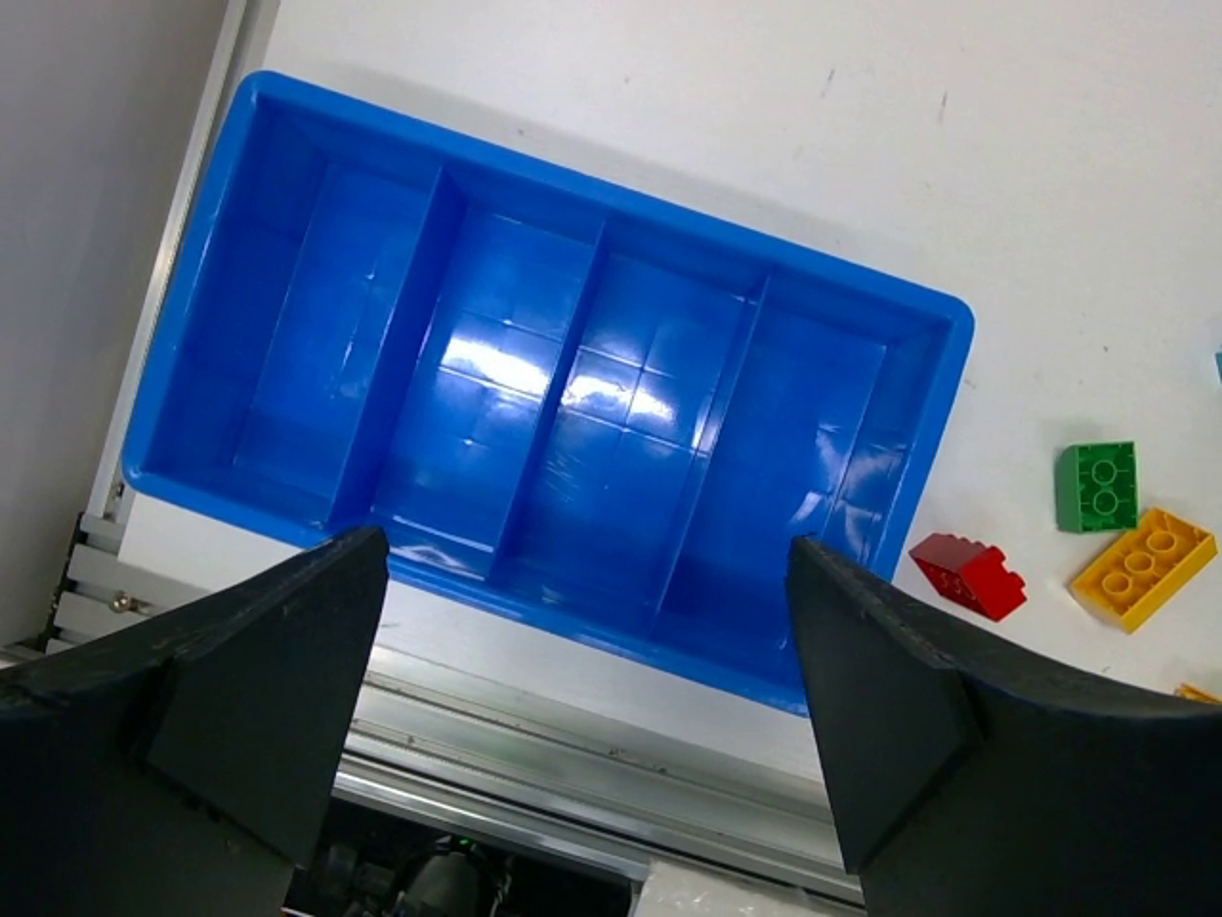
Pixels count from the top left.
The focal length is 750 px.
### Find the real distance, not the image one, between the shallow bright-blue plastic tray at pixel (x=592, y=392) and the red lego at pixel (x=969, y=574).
0.210 m

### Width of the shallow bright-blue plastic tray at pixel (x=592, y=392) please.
0.195 m

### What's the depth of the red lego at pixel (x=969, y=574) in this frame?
0.356 m

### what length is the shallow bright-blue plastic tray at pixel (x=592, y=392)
0.347 m

